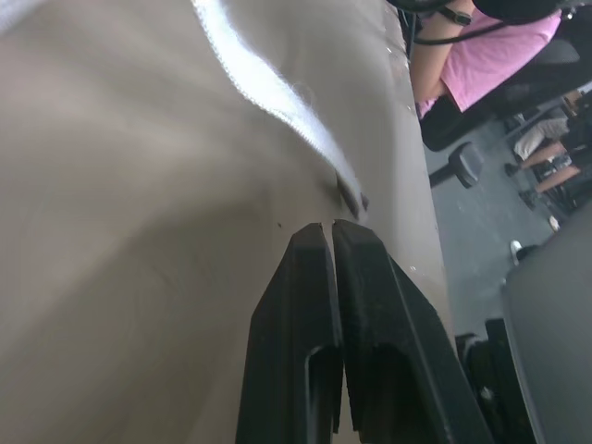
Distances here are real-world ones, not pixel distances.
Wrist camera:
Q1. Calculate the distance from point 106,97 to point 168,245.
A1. Straight-line distance, point 106,97 to point 168,245: 46 mm.

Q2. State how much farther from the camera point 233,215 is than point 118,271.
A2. The distance from the camera to point 233,215 minus the distance to point 118,271 comes out to 25 mm.

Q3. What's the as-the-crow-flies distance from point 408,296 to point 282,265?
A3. The distance of point 408,296 from point 282,265 is about 25 mm.

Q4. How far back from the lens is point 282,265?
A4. Looking through the camera, point 282,265 is about 74 mm away.

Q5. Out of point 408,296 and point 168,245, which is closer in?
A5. Between point 168,245 and point 408,296, the nearer to the camera turns out to be point 408,296.

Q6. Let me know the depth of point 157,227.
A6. From where the picture was taken, point 157,227 is about 89 mm away.

